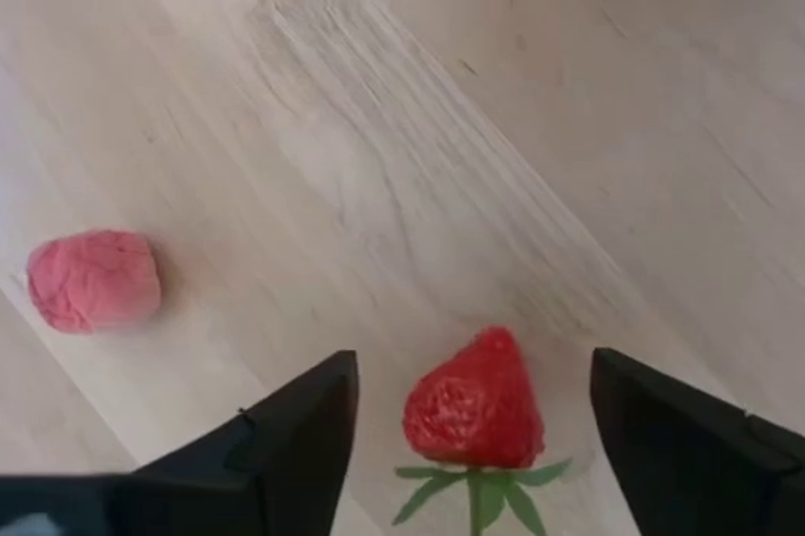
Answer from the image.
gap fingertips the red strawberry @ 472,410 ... 1 centimetre
